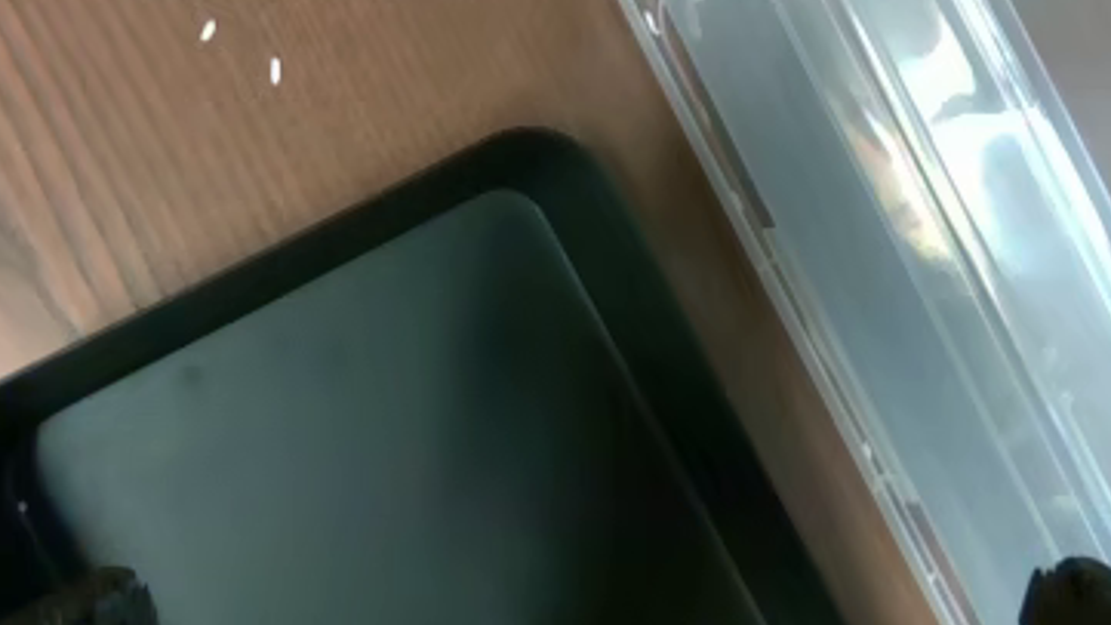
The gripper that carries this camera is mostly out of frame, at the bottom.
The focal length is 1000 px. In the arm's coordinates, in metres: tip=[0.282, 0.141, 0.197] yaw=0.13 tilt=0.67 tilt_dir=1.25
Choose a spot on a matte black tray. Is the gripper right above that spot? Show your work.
Matte black tray: pixel (398, 447)
Going straight down, the gripper lands at: (346, 469)
Error right in the picture: about 0.015 m
Error up in the picture: about 0.006 m
Picture right, in the arm's axes = (cos(yaw), sin(yaw)) = (cos(0.13), sin(0.13)) = (0.992, 0.130)
Picture up, in the arm's axes = (-sin(yaw), cos(yaw)) = (-0.130, 0.992)
Move = error right * picture right + error up * picture up = 0.015 * (0.992, 0.130) + 0.006 * (-0.130, 0.992) = (0.014, 0.008) m
Target = tip + move = (0.282, 0.141) + (0.014, 0.008) = (0.296, 0.149) m
Length of the move = sqrt(0.014^2 + 0.008^2) = 0.016 m
Lined up (within 0.02 m)? 0.016 < 0.02, so yes
